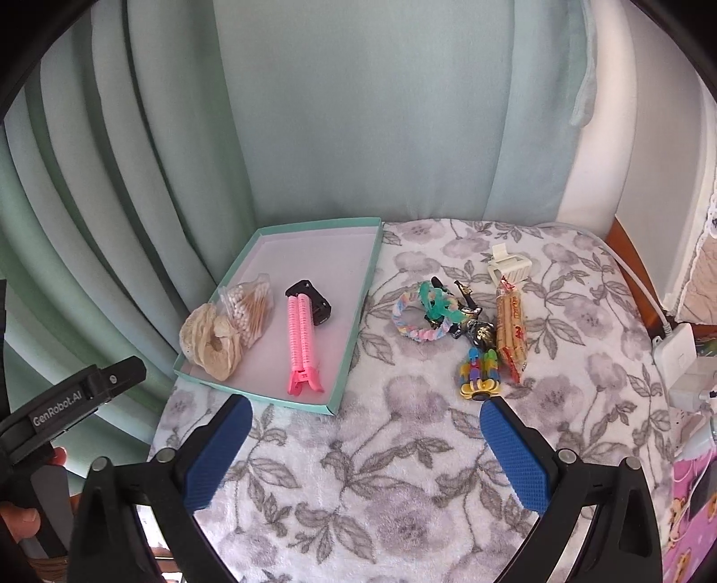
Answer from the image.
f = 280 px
Where along the depth axis is the blanket at (x=403, y=449), counting from the camera? In centimeters, please.
=> 22.5 centimetres
how far away is the scrunchie at (x=211, y=341) from the camera in this shot
In centimeters, please.
=> 29.9 centimetres
What's the depth of the tray at (x=354, y=334) in this frame? In centimeters, please.
=> 29.3 centimetres
Is the spot at pixel (x=349, y=298) at a shallower depth than the spot at pixel (x=429, y=478)?
=> no
State how much farther from the camera the spot at pixel (x=293, y=206) is than the spot at pixel (x=193, y=419). In centimeters, please.
=> 16.1 centimetres
